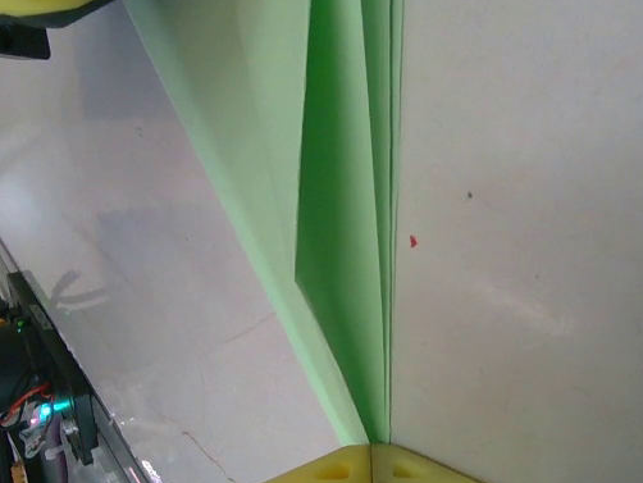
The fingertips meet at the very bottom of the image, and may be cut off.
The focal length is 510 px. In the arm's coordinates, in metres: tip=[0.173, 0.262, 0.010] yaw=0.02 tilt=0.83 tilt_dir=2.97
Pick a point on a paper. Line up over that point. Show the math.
Paper: at (342, 177)
Going straight down, the gripper lands at: (382, 467)
Error right in the image ~ -0.009 m
Error up in the image ~ 0.053 m
Image right, in the arm's axes = (cos(yaw), sin(yaw)) = (cos(0.02), sin(0.02)) = (1.000, 0.020)
Image up, in the arm's axes = (-sin(yaw), cos(yaw)) = (-0.020, 1.000)
Move = error right * image right + error up * image up = -0.009 * (1.000, 0.020) + 0.053 * (-0.020, 1.000) = (-0.010, 0.053) m
Goal = tip + move = (0.173, 0.262) + (-0.010, 0.053) = (0.163, 0.315) m
Length of the move = sqrt((-0.010)**2 + 0.053**2) = 0.054 m
Lined up before moving (within 0.02 m)? 0.054 >= 0.02, so no
